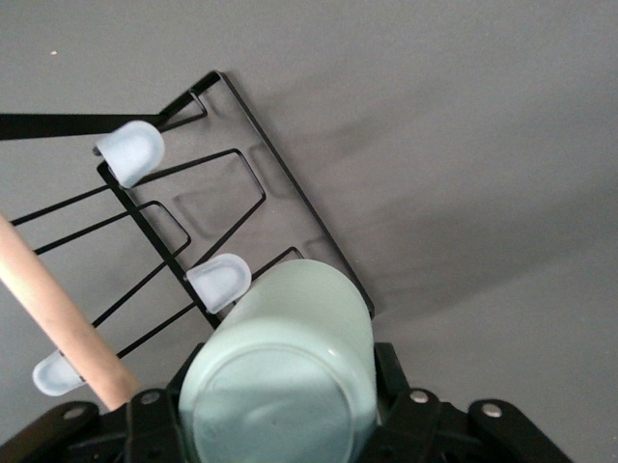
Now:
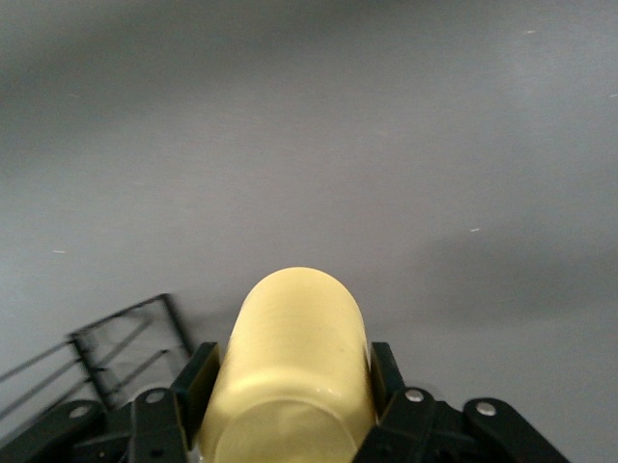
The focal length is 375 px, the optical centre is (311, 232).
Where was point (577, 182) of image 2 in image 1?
out of view
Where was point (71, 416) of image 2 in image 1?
on the gripper
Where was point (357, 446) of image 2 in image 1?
moved
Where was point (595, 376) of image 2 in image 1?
out of view
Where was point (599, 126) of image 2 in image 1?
out of view
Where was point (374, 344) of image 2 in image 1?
on the gripper
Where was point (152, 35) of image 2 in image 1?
out of view
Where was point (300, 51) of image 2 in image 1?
out of view
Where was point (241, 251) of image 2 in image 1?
out of view
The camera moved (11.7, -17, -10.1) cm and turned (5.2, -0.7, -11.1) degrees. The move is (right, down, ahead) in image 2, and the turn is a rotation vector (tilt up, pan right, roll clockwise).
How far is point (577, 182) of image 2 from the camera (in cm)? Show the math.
Match in image 1: out of view, so can't triangulate
Depth ≈ 30.2 cm
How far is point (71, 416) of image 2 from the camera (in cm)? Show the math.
Match in image 1: it moves with the camera, so can't triangulate
Depth ≈ 10.3 cm
